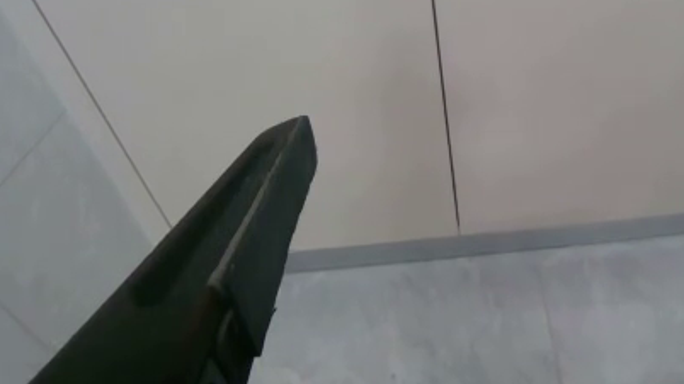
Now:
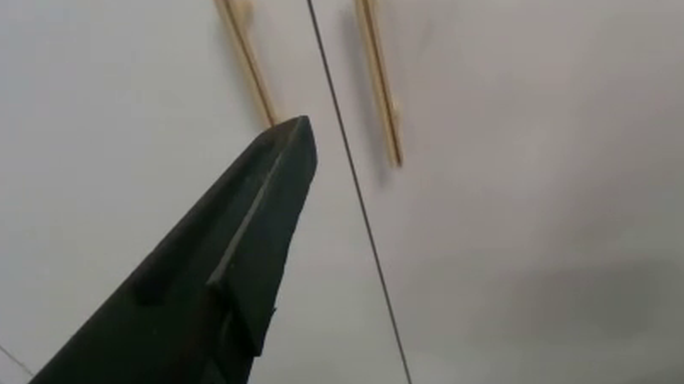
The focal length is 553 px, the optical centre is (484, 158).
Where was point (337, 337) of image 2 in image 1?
[401, 143]
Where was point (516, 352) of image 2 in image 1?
[545, 168]
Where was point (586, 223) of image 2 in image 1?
[603, 18]
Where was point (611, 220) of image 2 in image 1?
[622, 15]
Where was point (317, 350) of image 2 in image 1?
[383, 160]
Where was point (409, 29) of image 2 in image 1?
out of view
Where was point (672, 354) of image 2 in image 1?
[674, 176]
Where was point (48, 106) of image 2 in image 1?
out of view
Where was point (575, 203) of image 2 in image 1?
out of view
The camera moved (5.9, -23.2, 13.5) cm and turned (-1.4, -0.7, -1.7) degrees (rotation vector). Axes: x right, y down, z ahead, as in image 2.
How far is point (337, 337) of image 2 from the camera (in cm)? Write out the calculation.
Match in image 1: (401, 143)
Lens distortion: small
Without the rotation = (401, 143) rotated by (1.4, 0.7, 1.7) degrees = (408, 127)
Shift in y = 127 - 337 = -210 px
Pixels from centre = 127 - 158 = -31 px
Depth = (focal length * move down - pixels from centre * move ahead) / shift = (553 * (-23.2) - (-31) * 13.5) / (-210) = (-12829.6 - (-418.5)) / (-210) = -12411.1 / (-210) = 59.1 cm
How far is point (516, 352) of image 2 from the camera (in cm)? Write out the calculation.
Match in image 1: (545, 168)
Lens distortion: small
Without the rotation = (545, 168) rotated by (1.4, 0.7, 1.7) degrees = (552, 156)
Shift in y = 156 - 352 = -196 px
Pixels from centre = 156 - 158 = -2 px
Depth = (focal length * move down - pixels from centre * move ahead) / shift = (553 * (-23.2) - (-2) * 13.5) / (-196) = (-12829.6 - (-27)) / (-196) = -12802.6 / (-196) = 65.3 cm
